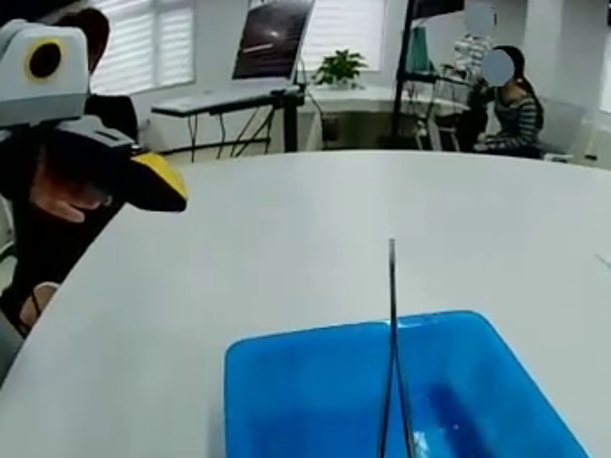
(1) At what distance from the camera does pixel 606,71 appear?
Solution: That's 336 centimetres.
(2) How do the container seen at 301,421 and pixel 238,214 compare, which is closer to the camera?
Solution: Going with the container seen at 301,421.
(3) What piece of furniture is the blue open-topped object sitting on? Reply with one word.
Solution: Table
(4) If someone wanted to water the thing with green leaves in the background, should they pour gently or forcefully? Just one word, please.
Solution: Gently
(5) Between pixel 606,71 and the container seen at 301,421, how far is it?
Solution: Approximately 541 centimetres.
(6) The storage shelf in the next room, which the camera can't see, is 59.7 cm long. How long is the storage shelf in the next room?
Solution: The storage shelf in the next room is 59.7 cm long.
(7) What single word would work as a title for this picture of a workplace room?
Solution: Office
